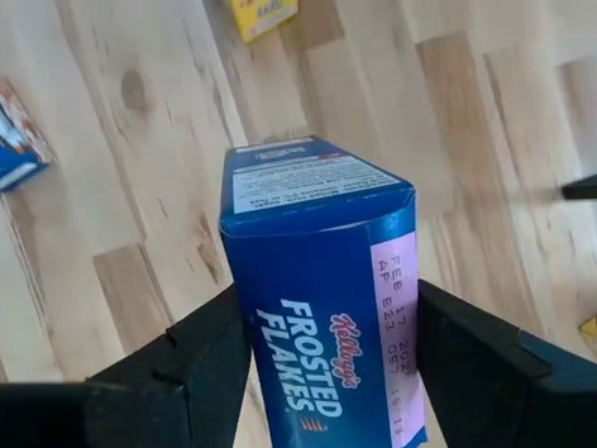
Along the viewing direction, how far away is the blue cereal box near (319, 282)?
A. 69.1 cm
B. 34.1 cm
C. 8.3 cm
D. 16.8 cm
C.
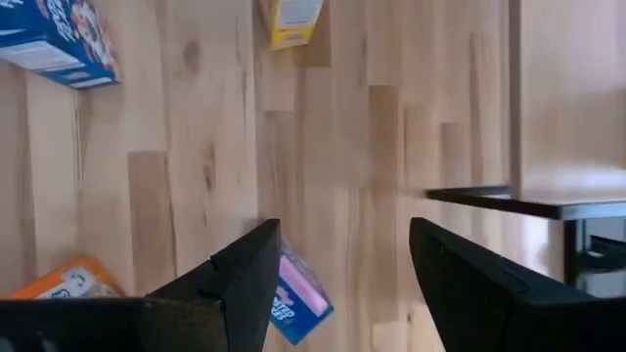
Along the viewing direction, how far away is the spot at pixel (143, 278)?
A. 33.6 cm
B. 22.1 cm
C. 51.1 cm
A.
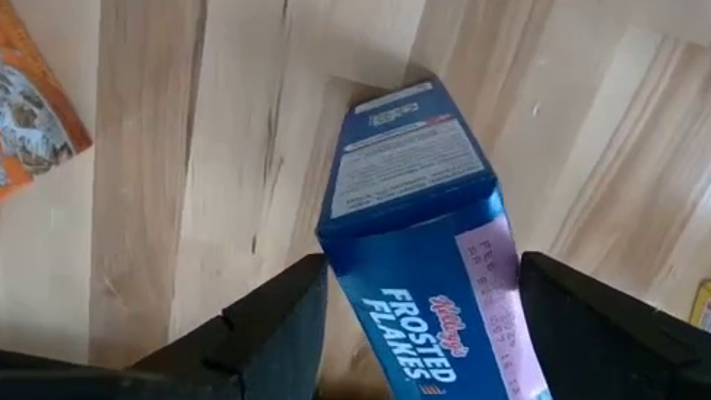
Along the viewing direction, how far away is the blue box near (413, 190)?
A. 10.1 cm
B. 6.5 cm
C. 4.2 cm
A.
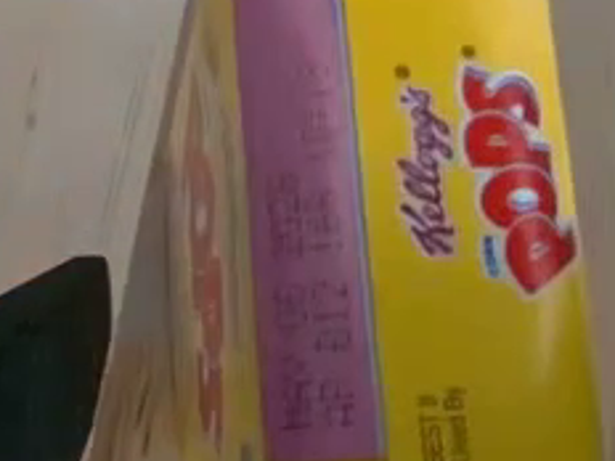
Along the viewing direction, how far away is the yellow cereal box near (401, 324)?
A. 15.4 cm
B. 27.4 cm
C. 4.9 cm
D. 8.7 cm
D.
